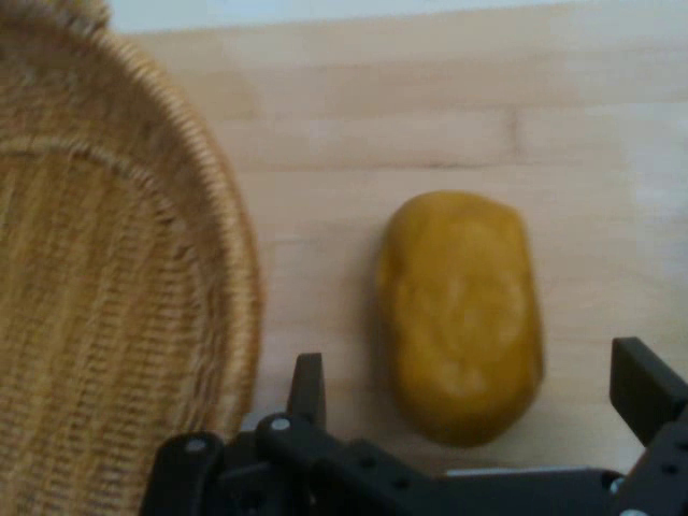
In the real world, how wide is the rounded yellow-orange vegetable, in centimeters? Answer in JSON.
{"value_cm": 5.2}
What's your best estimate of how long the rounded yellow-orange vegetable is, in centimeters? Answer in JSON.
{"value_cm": 8.8}
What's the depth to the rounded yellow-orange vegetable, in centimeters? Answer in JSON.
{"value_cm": 21.4}
